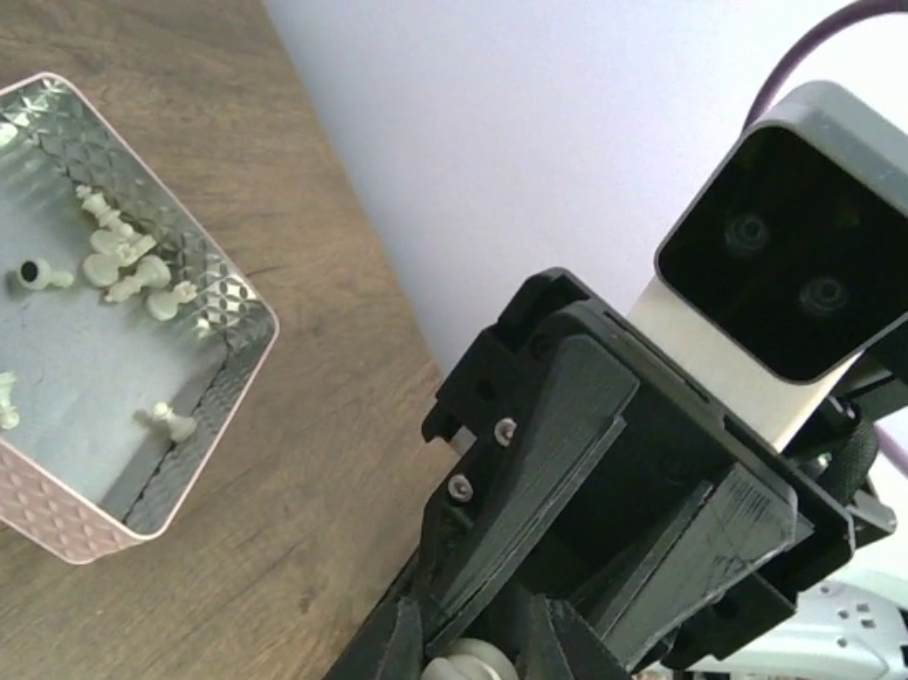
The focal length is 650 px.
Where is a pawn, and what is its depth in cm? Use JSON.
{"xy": [161, 305], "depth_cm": 37.1}
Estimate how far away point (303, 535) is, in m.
0.428
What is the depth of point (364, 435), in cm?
52.1
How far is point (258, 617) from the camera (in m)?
0.375
